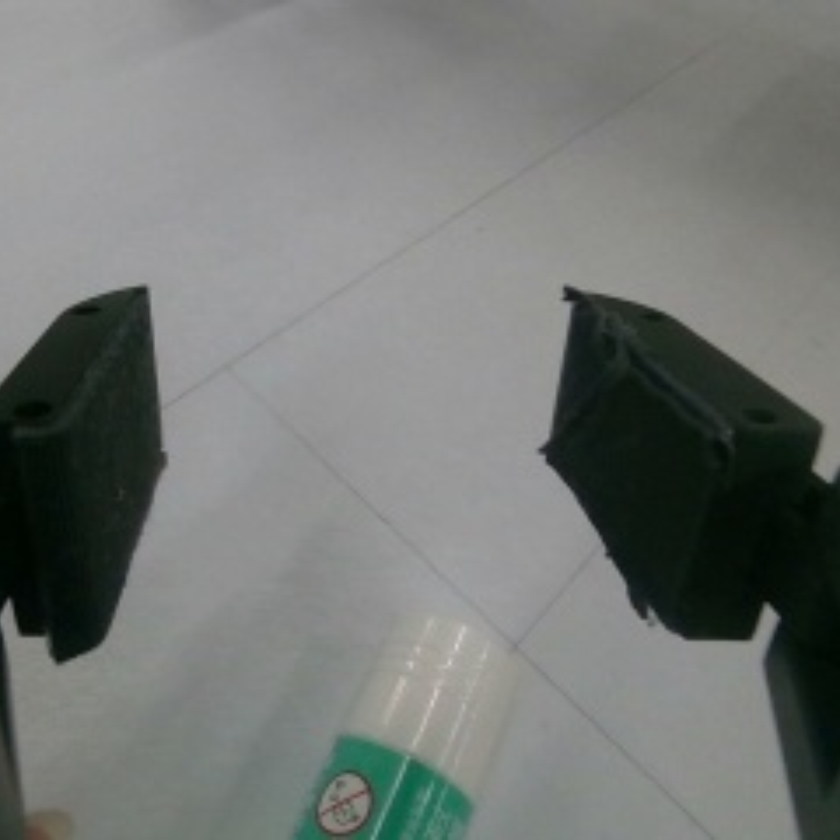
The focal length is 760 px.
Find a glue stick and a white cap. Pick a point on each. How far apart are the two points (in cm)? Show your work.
Glue stick: pixel (404, 775), depth ≈ 11.9 cm
White cap: pixel (439, 687), depth ≈ 12.9 cm
Difference in the image plane ≈ 1.3 cm
Depth difference = 12.9 - 11.9 = 1.0 cm
Total distance = sqrt(difference in the image plane^2 + depth difference^2) = sqrt(1.3^2 + 1.0^2) = 1.6 cm
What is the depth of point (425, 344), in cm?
20.1
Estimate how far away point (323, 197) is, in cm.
22.6
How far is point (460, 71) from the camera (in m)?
0.273
